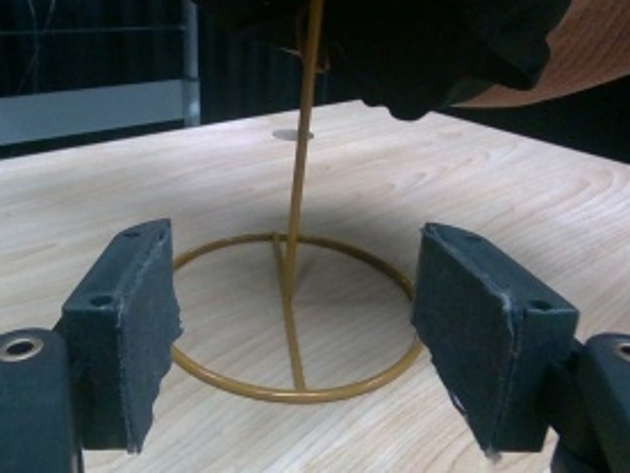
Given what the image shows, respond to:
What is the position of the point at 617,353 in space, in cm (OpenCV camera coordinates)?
(4.0, 1.6, 7.2)

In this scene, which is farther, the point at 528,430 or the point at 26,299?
the point at 26,299

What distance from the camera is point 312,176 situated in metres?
0.482

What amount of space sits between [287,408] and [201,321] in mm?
75

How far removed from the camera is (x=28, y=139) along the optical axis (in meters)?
1.563

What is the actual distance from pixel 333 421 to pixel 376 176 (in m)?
0.314

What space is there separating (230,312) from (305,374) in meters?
0.062

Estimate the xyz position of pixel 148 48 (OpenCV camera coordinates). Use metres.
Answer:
(-0.678, -0.765, 1.949)

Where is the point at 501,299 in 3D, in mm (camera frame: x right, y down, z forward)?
(28, 10, 79)

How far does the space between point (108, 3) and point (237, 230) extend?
1.783 m

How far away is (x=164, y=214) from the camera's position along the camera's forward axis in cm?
38.0

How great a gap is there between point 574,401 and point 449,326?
26mm

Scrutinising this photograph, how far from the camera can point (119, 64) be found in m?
1.899

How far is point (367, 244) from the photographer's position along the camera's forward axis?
36.8 cm

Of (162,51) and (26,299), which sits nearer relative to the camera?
(26,299)

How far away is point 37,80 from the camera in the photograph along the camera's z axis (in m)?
1.692

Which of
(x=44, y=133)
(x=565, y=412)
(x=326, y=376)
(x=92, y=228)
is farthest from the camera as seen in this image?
(x=44, y=133)

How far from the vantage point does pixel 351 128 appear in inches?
25.05

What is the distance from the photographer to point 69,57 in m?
1.740

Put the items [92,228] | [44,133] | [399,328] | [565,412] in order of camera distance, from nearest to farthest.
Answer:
1. [565,412]
2. [399,328]
3. [92,228]
4. [44,133]

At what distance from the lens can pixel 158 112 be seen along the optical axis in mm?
1852

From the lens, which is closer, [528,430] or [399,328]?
[528,430]

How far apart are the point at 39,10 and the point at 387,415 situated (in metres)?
1.903
